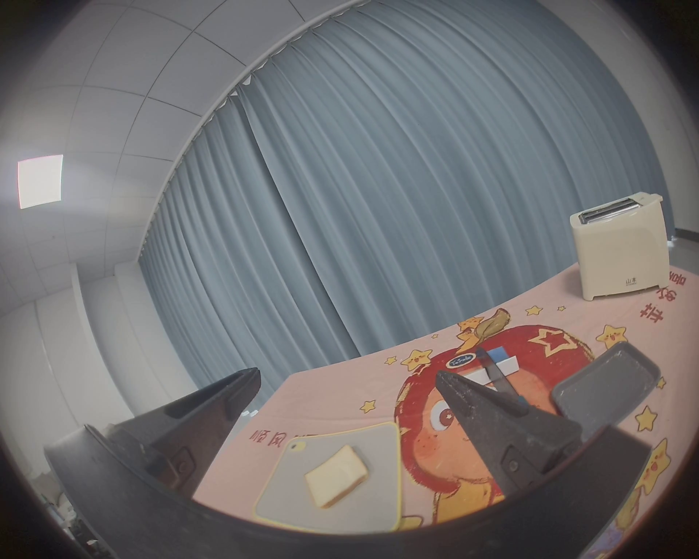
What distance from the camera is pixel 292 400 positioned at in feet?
1.686

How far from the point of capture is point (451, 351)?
15.42 inches

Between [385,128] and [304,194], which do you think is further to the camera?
[304,194]

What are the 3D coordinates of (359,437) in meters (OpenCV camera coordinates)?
(0.021, 0.287, 0.280)

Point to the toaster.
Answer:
(618, 251)

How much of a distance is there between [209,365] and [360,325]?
2165mm

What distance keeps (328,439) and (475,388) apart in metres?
0.371

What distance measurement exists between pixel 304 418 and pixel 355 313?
73.4 cm

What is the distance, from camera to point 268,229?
1158 millimetres

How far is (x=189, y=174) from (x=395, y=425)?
234.3 centimetres

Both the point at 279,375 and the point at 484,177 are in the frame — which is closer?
the point at 484,177

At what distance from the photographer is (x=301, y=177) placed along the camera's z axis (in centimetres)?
103.3

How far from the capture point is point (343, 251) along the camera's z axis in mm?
1041

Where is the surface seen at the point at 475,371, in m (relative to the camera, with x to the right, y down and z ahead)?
(0.231, 0.168, 0.285)

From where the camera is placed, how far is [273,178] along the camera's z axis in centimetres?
104.6

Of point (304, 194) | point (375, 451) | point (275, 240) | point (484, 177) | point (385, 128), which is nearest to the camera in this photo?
point (375, 451)

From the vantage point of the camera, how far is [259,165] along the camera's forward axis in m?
1.082

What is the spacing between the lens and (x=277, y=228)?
1128 mm
